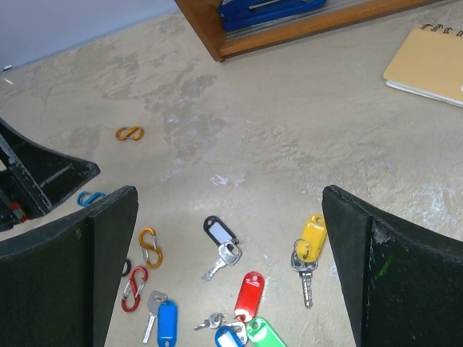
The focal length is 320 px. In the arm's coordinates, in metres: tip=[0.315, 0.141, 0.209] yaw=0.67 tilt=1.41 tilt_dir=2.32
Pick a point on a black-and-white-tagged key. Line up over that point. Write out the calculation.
Black-and-white-tagged key: at (229, 251)
Going straight down, the gripper lands at: (311, 262)
Gap right in the picture ≈ -0.086 m
Gap up in the picture ≈ 0.018 m
Picture right, in the arm's axes = (cos(yaw), sin(yaw)) = (cos(0.67), sin(0.67)) = (0.784, 0.621)
Picture up, in the arm's axes = (-sin(yaw), cos(yaw)) = (-0.621, 0.784)
Move = gap right · picture right + gap up · picture up = -0.086 · (0.784, 0.621) + 0.018 · (-0.621, 0.784) = (-0.079, -0.039) m
New position = tip + move = (0.315, 0.141) + (-0.079, -0.039) = (0.236, 0.102) m
Distance to move = √((-0.079)² + (-0.039)²) = 0.088 m
Already lined up (within 0.02 m)? 0.088 ≥ 0.02, so no
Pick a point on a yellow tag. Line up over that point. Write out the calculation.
Yellow tag: at (309, 246)
Going straight down, the gripper lands at: (311, 262)
Gap right in the picture ≈ 0.000 m
Gap up in the picture ≈ 0.016 m
Picture right, in the arm's axes = (cos(yaw), sin(yaw)) = (cos(0.67), sin(0.67)) = (0.784, 0.621)
Picture up, in the arm's axes = (-sin(yaw), cos(yaw)) = (-0.621, 0.784)
Move = gap right · picture right + gap up · picture up = 0.000 · (0.784, 0.621) + 0.016 · (-0.621, 0.784) = (-0.010, 0.013) m
New position = tip + move = (0.315, 0.141) + (-0.010, 0.013) = (0.305, 0.154) m
Distance to move = √((-0.010)² + 0.013²) = 0.016 m
Already lined up (within 0.02 m)? 0.016 < 0.02, so yes
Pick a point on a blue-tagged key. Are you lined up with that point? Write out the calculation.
Blue-tagged key: at (225, 331)
Going straight down, the gripper lands at: (311, 262)
Gap right in the picture ≈ -0.091 m
Gap up in the picture ≈ -0.059 m
Picture right, in the arm's axes = (cos(yaw), sin(yaw)) = (cos(0.67), sin(0.67)) = (0.784, 0.621)
Picture up, in the arm's axes = (-sin(yaw), cos(yaw)) = (-0.621, 0.784)
Move = gap right · picture right + gap up · picture up = -0.091 · (0.784, 0.621) + (-0.059) · (-0.621, 0.784) = (-0.035, -0.103) m
New position = tip + move = (0.315, 0.141) + (-0.035, -0.103) = (0.280, 0.038) m
Distance to move = √((-0.035)² + (-0.103)²) = 0.109 m
Lined up (within 0.02 m)? 0.109 ≥ 0.02, so no
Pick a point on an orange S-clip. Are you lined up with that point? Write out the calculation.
Orange S-clip: at (145, 246)
Going straight down, the gripper lands at: (311, 262)
Gap right in the picture ≈ -0.198 m
Gap up in the picture ≈ 0.033 m
Picture right, in the arm's axes = (cos(yaw), sin(yaw)) = (cos(0.67), sin(0.67)) = (0.784, 0.621)
Picture up, in the arm's axes = (-sin(yaw), cos(yaw)) = (-0.621, 0.784)
Move = gap right · picture right + gap up · picture up = -0.198 · (0.784, 0.621) + 0.033 · (-0.621, 0.784) = (-0.176, -0.097) m
New position = tip + move = (0.315, 0.141) + (-0.176, -0.097) = (0.139, 0.044) m
Distance to move = √((-0.176)² + (-0.097)²) = 0.201 m
Lined up (within 0.02 m)? 0.201 ≥ 0.02, so no
